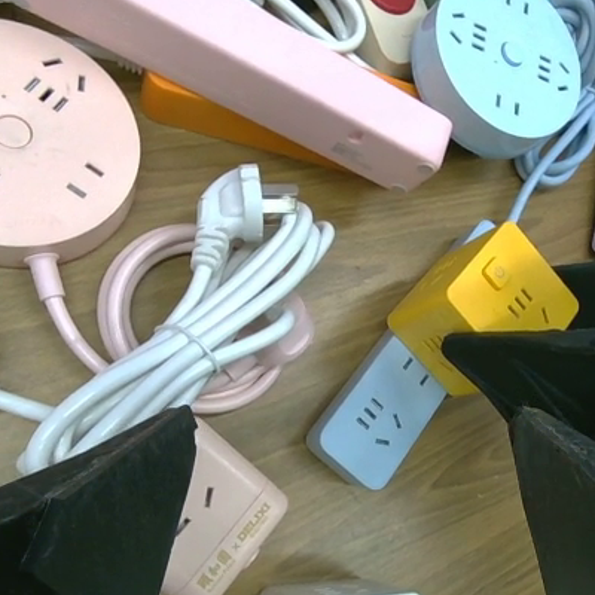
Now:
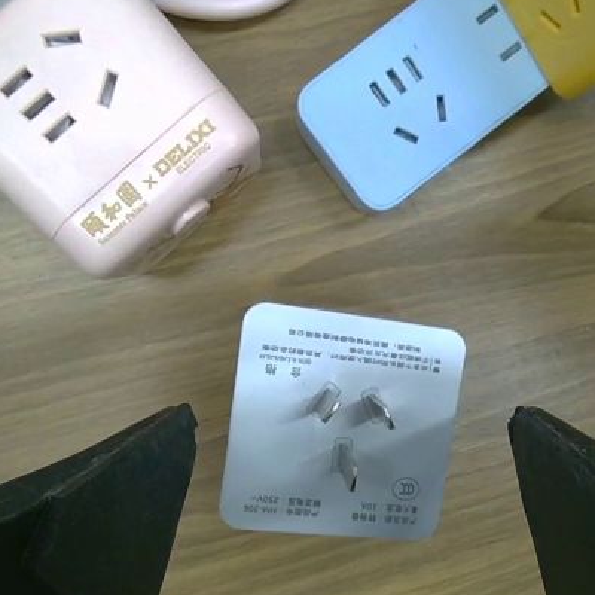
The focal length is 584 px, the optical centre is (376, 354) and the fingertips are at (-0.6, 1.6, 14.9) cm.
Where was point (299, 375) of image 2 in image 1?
out of view
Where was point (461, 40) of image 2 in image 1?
[398, 380]
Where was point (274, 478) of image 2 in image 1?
out of view
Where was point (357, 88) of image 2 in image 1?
[350, 423]
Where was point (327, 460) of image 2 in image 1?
out of view
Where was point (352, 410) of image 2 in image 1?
out of view
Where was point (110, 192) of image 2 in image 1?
[213, 559]
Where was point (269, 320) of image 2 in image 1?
out of view
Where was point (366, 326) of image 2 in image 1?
out of view
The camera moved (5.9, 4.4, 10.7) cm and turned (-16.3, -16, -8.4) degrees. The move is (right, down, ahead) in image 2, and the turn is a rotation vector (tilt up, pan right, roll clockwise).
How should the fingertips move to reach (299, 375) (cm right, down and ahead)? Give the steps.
Match in image 1: out of view, so can't triangulate
Depth by eye ≈ 14.8 cm
Right of the camera = (x − centre x) × depth ÷ focal length = (299 − 376) × 14.8 ÷ 584 = -2.0 cm
Down from the camera = (y − centre y) × depth ÷ focal length = (375 − 354) × 14.8 ÷ 584 = 0.5 cm
Offset = (right, down, depth) − fingertips = (-2.0, 0.5, 14.8) − (-0.6, 1.6, 14.9) = (-1.4, -1.1, -0.1) cm
Between the fingers? maybe
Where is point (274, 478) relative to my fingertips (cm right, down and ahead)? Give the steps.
Match in image 1: out of view, so can't triangulate
Depth by eye ≈ 15.0 cm
Right of the camera = (x − centre x) × depth ÷ focal length = (274 − 376) × 15.0 ÷ 584 = -2.6 cm
Down from the camera = (y − centre y) × depth ÷ focal length = (478 − 354) × 15.0 ÷ 584 = 3.2 cm
Offset = (right, down, depth) − fingertips = (-2.6, 3.2, 15.0) − (-0.6, 1.6, 14.9) = (-2.0, 1.6, 0.1) cm
Between the fingers? maybe
